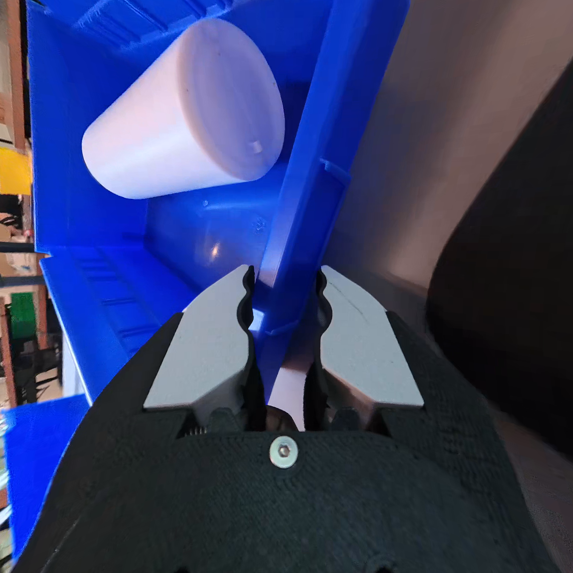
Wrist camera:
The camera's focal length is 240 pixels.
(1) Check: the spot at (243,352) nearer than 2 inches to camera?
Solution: No
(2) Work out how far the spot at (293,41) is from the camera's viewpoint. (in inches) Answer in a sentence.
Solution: The spot at (293,41) sits about 5 inches away.
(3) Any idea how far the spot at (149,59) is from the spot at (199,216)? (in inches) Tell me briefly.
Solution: Somewhere around 6 inches.
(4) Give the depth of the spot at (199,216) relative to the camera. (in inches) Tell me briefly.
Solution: Depth: 9 inches.
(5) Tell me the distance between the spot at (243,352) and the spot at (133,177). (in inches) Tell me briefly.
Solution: Around 7 inches.
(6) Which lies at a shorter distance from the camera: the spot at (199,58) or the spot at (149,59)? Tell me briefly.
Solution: Going with the spot at (199,58).
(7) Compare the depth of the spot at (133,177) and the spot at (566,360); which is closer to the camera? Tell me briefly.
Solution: Should be the spot at (566,360).
